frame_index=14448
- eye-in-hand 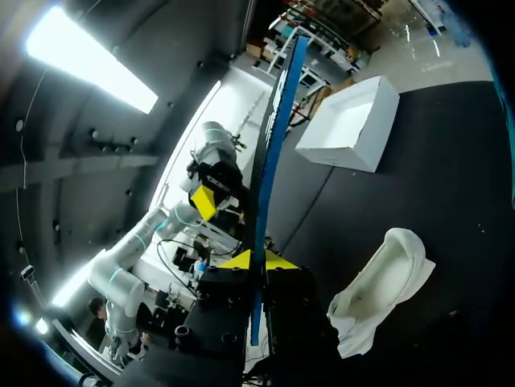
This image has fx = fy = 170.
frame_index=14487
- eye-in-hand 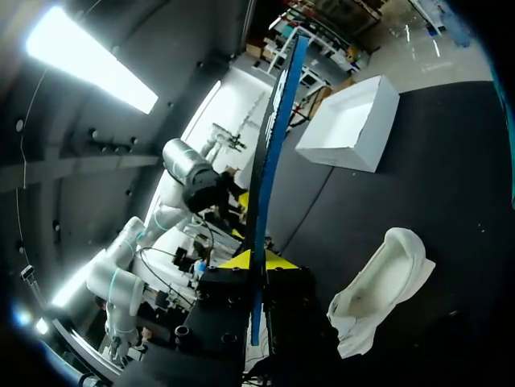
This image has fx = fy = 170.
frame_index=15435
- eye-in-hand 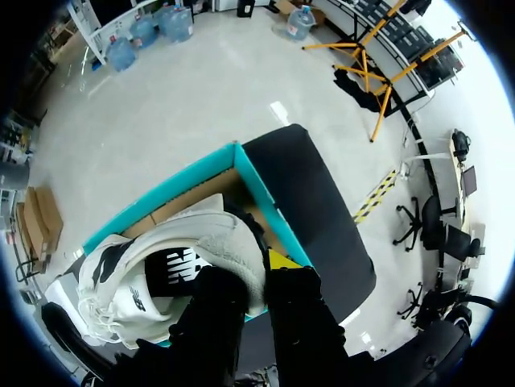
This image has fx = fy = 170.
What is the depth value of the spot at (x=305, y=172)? Approximately 0.45 meters
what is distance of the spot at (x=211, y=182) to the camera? Approximately 0.40 meters
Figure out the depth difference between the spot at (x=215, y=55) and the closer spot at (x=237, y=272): Approximately 1.18 meters
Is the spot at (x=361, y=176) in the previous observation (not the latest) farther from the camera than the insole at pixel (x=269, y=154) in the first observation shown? Yes
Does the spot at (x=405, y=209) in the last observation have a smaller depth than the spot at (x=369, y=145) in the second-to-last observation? No
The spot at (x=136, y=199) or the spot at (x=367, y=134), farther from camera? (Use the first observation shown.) The spot at (x=136, y=199)
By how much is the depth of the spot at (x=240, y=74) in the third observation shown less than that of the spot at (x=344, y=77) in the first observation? 1.29 meters
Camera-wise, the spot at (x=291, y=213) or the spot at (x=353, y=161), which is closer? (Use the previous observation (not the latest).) The spot at (x=353, y=161)
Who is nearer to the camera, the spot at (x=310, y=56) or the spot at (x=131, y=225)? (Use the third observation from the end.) The spot at (x=310, y=56)
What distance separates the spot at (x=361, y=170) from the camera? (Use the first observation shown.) Approximately 0.41 meters
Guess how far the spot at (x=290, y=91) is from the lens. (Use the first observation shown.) Approximately 0.07 meters
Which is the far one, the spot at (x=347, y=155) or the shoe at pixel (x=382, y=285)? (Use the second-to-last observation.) The spot at (x=347, y=155)
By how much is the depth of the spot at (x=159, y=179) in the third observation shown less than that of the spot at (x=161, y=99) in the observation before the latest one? 2.11 meters
